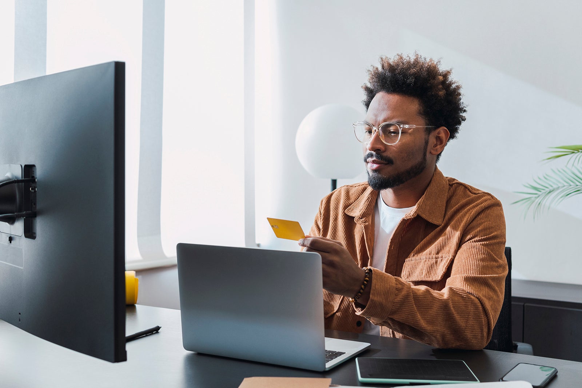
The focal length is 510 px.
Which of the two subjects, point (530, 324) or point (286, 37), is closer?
point (530, 324)

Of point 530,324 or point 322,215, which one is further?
point 530,324

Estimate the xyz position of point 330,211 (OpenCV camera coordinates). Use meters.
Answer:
(0.14, 0.06, 1.82)

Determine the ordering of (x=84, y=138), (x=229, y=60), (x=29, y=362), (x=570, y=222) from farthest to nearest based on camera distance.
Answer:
(x=229, y=60), (x=570, y=222), (x=29, y=362), (x=84, y=138)

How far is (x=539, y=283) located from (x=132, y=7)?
9.02 feet

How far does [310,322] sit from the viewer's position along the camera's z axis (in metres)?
0.96

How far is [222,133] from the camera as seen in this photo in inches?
139

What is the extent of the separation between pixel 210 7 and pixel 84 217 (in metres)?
3.04

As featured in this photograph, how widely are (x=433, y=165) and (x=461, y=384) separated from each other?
0.98m

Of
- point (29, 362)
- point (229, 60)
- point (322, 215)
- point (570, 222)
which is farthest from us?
point (229, 60)

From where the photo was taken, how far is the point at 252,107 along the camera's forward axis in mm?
3871

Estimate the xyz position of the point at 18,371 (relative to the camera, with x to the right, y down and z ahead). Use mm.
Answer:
(-531, 346, 1003)

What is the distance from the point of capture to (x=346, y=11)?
3605 mm

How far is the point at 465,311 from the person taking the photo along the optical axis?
4.08 ft

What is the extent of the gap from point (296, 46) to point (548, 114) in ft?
5.91

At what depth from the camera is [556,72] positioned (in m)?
2.93

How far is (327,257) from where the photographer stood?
114cm

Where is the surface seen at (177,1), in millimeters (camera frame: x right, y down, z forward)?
(-695, -1183, 3158)

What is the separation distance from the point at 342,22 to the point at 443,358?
297 cm

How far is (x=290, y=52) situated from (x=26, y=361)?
10.4 feet

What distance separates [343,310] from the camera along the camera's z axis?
5.05 ft

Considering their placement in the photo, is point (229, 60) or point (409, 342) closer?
point (409, 342)

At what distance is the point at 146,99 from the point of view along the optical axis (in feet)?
9.52
